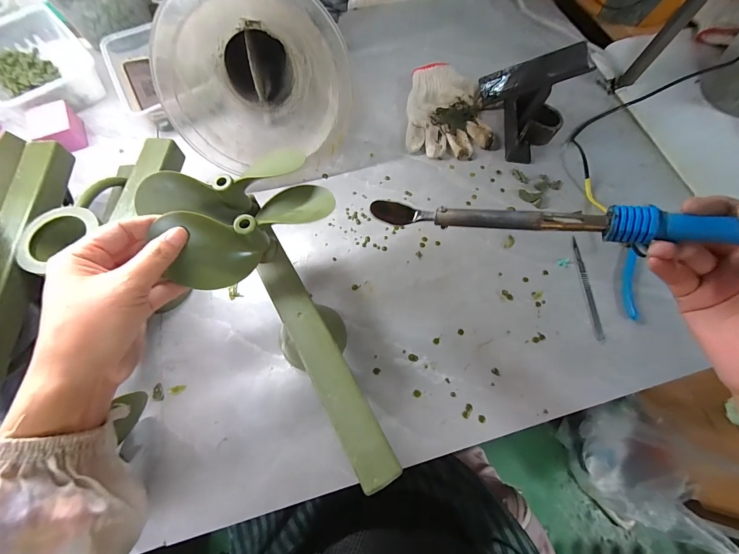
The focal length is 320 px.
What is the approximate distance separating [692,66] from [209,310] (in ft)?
2.917

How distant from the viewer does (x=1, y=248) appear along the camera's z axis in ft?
1.062

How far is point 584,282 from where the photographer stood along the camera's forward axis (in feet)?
1.357

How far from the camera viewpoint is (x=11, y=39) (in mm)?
550

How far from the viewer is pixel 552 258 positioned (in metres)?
0.426

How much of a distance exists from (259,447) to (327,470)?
0.075 m

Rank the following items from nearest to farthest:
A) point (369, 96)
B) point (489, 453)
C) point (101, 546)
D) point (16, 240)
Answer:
1. point (101, 546)
2. point (16, 240)
3. point (369, 96)
4. point (489, 453)

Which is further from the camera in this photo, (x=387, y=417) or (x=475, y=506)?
(x=475, y=506)

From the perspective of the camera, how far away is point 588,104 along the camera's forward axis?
555 millimetres

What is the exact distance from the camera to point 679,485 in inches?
26.55

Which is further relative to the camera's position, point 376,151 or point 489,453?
point 489,453

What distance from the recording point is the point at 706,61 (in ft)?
1.840

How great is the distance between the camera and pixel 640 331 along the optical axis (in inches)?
15.02

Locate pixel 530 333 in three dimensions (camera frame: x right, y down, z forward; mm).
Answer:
(196, 69, 385)

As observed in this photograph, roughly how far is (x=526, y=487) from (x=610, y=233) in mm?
967

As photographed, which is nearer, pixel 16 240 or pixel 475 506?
pixel 16 240

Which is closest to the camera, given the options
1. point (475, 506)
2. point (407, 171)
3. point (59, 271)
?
point (59, 271)

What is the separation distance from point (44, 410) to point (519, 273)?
1.508ft

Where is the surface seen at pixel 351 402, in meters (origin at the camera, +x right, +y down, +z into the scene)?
(-0.015, 0.105, 0.266)

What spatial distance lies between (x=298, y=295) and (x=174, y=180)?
0.508 feet

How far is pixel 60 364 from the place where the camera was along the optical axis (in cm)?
19.0

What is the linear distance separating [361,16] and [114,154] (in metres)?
0.539

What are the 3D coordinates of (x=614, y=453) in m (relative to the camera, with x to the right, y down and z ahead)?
(0.599, 0.433, 0.776)
